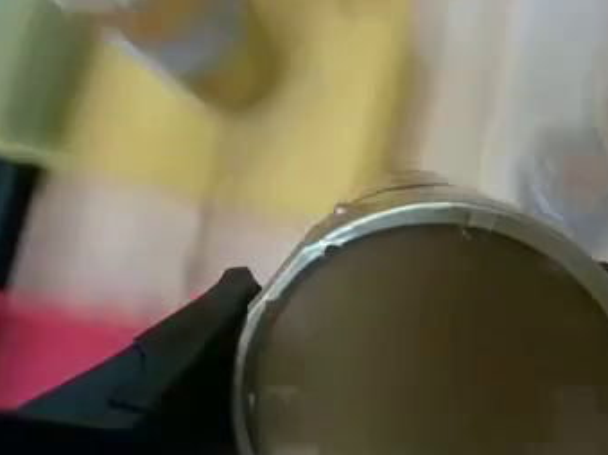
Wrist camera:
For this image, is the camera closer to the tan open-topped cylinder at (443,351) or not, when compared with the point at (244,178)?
yes
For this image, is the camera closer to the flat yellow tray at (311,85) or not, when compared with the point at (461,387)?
no
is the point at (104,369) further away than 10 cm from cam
no
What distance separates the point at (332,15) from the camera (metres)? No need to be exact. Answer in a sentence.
The camera sees the point at (332,15) at a depth of 0.30 m.
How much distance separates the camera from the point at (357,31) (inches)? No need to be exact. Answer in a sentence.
The point at (357,31) sits 12 in from the camera.
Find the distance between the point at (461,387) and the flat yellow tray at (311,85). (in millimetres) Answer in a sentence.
The segment joining the point at (461,387) and the flat yellow tray at (311,85) has a length of 238 mm.
